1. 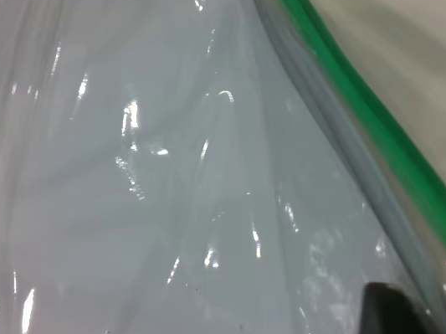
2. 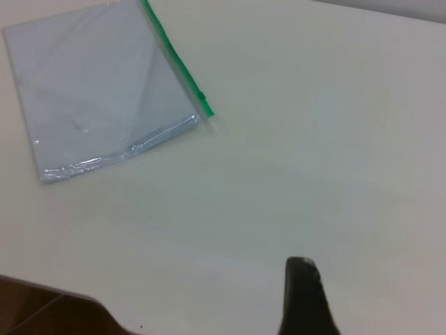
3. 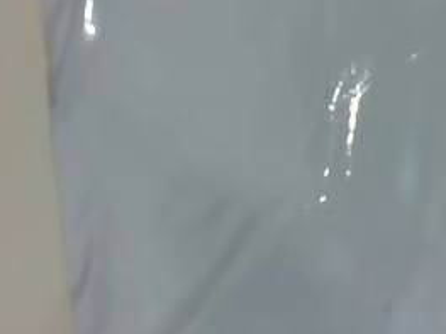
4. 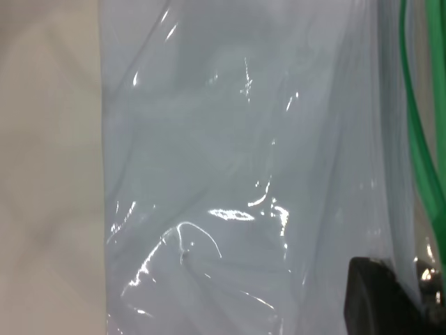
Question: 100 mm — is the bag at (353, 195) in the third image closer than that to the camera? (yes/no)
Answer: no

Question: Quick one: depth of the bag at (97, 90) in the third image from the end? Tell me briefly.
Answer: It's about 612 mm away.

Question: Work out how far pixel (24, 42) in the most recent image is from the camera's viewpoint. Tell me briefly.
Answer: Maybe 362 mm.

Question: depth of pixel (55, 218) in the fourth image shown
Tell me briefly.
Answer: 304 mm, roughly.

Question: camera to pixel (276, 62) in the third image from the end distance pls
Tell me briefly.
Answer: I'd say 650 mm.

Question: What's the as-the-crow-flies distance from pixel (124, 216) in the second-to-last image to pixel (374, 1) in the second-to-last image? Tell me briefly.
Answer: I'd say 105 mm.

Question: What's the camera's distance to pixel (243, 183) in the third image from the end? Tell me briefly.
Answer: Roughly 540 mm.

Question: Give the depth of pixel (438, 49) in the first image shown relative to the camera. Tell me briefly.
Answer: Looks like 201 mm.

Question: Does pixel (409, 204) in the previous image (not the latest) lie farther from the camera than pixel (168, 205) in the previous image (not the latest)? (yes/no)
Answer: no

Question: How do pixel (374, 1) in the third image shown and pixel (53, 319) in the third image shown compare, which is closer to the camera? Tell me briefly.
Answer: Pixel (374, 1) in the third image shown, by the look of it.

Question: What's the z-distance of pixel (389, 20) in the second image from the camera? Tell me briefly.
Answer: Looks like 704 mm.

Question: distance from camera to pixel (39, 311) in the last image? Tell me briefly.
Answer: Roughly 292 mm.

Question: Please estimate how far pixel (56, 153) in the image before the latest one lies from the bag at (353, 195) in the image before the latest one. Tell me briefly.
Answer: Looks like 133 mm.

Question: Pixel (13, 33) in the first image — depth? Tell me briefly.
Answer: 286 mm, roughly.

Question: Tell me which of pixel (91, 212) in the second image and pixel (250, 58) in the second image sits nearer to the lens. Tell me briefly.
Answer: It looks like pixel (91, 212) in the second image is nearer.

